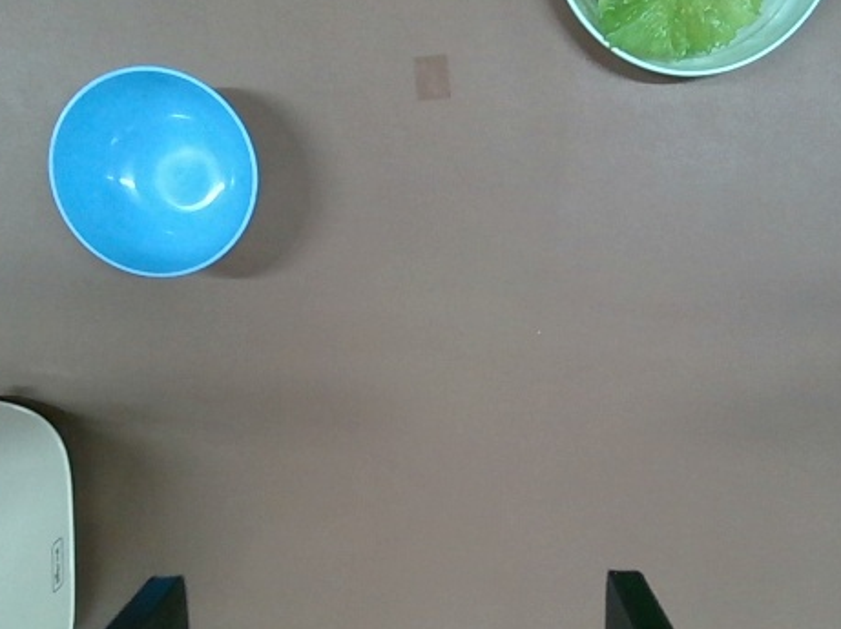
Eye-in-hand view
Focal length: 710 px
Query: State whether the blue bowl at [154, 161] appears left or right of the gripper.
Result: left
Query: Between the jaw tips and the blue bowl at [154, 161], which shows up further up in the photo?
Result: The blue bowl at [154, 161].
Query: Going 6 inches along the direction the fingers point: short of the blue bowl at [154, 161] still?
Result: Yes.
